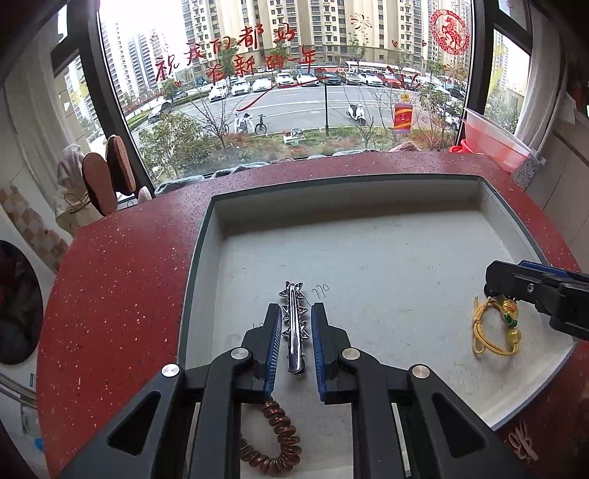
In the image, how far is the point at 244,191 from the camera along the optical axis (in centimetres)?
18.9

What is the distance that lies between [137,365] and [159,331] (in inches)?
1.43

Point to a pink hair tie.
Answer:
[523,442]

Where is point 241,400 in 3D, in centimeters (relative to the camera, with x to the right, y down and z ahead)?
(-1.9, 5.1, 6.4)

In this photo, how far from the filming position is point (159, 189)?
96.4 cm

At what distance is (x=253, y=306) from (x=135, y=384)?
0.12 metres

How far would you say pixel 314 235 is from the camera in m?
0.19

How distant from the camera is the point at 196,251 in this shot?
0.15 metres

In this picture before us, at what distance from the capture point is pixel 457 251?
0.551 feet

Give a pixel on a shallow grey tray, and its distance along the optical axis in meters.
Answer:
(206,236), 0.168 meters

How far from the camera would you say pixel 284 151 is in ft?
3.17

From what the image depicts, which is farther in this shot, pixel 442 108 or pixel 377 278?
pixel 442 108

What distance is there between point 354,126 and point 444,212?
870 millimetres

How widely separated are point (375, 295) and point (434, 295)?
0.05m

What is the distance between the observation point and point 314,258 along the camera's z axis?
0.18 m

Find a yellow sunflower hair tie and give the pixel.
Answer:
[495,328]

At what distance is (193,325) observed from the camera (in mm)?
123

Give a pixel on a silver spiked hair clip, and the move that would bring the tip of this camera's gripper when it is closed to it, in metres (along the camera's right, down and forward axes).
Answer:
[293,324], offset (-0.002, 0.010, 0.005)

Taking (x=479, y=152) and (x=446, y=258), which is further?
(x=479, y=152)

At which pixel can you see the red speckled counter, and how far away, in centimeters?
[122,280], 18.2 centimeters

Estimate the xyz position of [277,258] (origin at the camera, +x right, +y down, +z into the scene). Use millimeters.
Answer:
(-15, 5, 180)

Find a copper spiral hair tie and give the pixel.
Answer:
(274,439)

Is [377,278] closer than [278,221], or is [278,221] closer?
[377,278]
